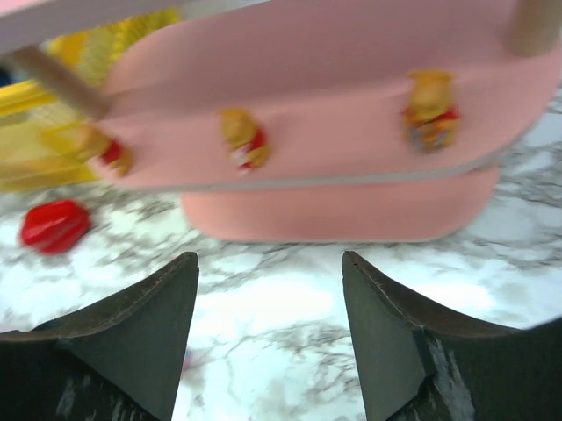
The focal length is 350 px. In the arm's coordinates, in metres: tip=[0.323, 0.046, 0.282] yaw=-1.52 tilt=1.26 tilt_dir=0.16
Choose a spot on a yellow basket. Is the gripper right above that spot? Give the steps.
Yellow basket: at (39, 126)
Where the gripper would land: (313, 285)
Offset right in the picture: about -0.313 m
Offset up in the picture: about 0.199 m
Picture right, in the arm's axes = (cos(yaw), sin(yaw)) = (cos(-1.52), sin(-1.52)) = (0.051, -0.999)
Picture up, in the arm's axes = (-sin(yaw), cos(yaw)) = (0.999, 0.051)
Move = offset right * picture right + offset up * picture up = -0.313 * (0.051, -0.999) + 0.199 * (0.999, 0.051) = (0.183, 0.323) m
Goal = tip + move = (0.323, 0.046) + (0.183, 0.323) = (0.506, 0.369) m
Length of the move = sqrt(0.183^2 + 0.323^2) = 0.371 m
Lined up (within 0.02 m)? 0.371 >= 0.02, so no
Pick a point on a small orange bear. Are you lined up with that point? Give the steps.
Small orange bear: at (430, 116)
Where the gripper would land: (313, 285)
Offset right in the picture: about 0.081 m
Offset up in the picture: about 0.084 m
Picture right, in the arm's axes = (cos(yaw), sin(yaw)) = (cos(-1.52), sin(-1.52)) = (0.051, -0.999)
Picture up, in the arm's axes = (-sin(yaw), cos(yaw)) = (0.999, 0.051)
Move = offset right * picture right + offset up * picture up = 0.081 * (0.051, -0.999) + 0.084 * (0.999, 0.051) = (0.088, -0.077) m
Goal = tip + move = (0.323, 0.046) + (0.088, -0.077) = (0.411, -0.031) m
Length of the move = sqrt(0.088^2 + (-0.077)^2) = 0.117 m
Lined up (within 0.02 m)? 0.117 >= 0.02, so no
